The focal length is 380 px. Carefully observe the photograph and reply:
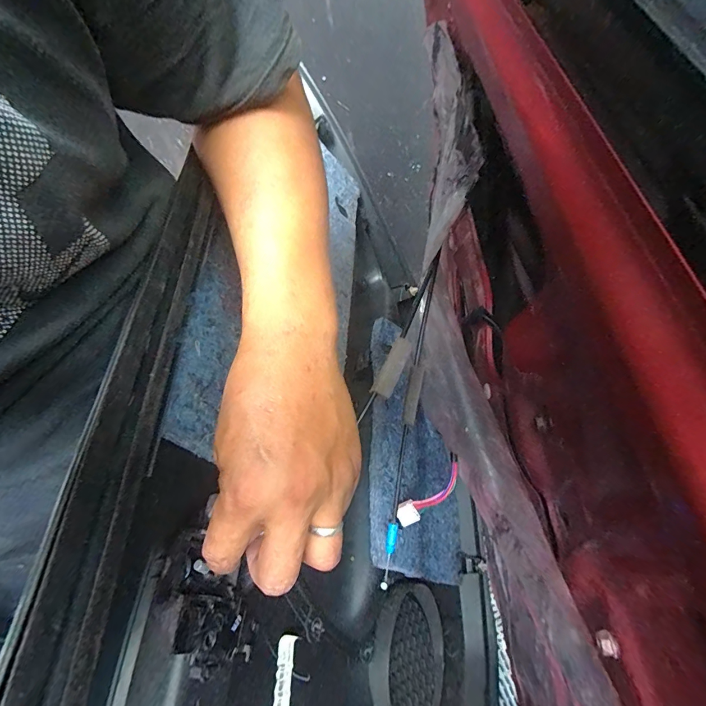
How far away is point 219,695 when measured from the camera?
226 mm

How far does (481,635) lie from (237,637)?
0.53 meters

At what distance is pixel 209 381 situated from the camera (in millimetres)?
294

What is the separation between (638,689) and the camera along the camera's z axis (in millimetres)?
174

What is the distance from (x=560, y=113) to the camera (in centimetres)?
16.0

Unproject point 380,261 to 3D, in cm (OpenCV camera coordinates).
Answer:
(5.1, -16.9, 69.4)

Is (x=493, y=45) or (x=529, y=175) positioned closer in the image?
(x=529, y=175)

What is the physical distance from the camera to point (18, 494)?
23.1 centimetres

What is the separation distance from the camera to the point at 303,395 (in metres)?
0.21

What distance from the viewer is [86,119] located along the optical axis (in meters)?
0.18

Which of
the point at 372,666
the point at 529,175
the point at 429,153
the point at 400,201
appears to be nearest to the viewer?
the point at 529,175

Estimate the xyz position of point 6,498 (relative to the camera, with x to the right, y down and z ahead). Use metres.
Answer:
(-0.210, 0.088, 0.229)

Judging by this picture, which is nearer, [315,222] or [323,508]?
[323,508]

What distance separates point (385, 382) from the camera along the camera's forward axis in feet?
0.90

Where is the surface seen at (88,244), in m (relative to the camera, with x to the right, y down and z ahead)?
(-0.139, -0.057, 0.198)

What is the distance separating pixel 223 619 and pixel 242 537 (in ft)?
0.27

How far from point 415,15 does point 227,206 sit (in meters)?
0.78

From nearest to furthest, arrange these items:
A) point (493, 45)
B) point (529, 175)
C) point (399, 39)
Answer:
point (529, 175) → point (493, 45) → point (399, 39)

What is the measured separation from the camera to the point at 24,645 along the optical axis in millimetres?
133

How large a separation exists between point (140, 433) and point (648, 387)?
0.22m

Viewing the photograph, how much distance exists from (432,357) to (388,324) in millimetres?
272

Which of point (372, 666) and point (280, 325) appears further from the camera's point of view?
point (372, 666)

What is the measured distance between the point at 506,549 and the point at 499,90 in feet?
1.02
